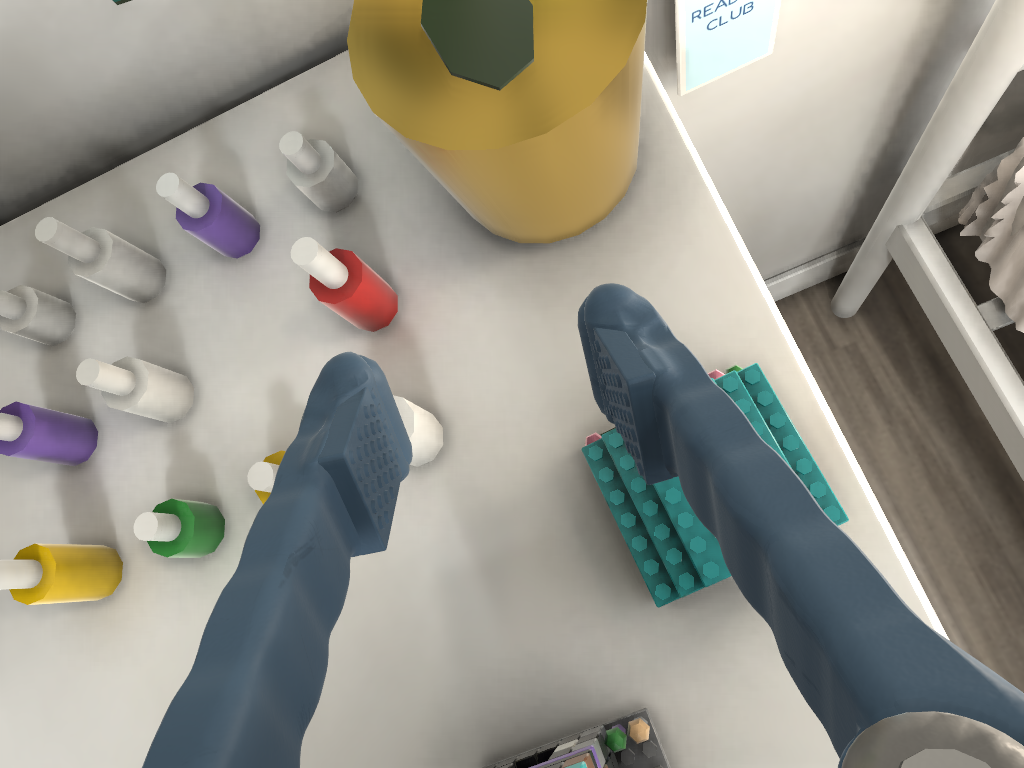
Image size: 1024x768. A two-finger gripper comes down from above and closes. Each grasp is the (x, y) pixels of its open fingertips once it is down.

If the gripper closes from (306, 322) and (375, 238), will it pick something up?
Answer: Yes

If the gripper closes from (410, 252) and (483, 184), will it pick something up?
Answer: No

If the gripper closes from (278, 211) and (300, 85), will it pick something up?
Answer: No

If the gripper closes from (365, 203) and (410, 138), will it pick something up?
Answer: No

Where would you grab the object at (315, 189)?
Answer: [[289, 210], [358, 144]]

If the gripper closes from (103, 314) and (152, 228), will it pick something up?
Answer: No

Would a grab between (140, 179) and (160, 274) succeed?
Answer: No

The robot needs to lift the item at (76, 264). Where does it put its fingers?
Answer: [[74, 298], [124, 214]]

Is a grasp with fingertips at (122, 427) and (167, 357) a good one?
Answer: Yes

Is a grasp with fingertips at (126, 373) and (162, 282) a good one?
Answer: No

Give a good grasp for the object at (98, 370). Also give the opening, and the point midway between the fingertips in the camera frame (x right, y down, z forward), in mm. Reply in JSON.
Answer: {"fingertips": [[121, 435], [158, 341]], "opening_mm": 47, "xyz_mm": [-176, 2, 347]}

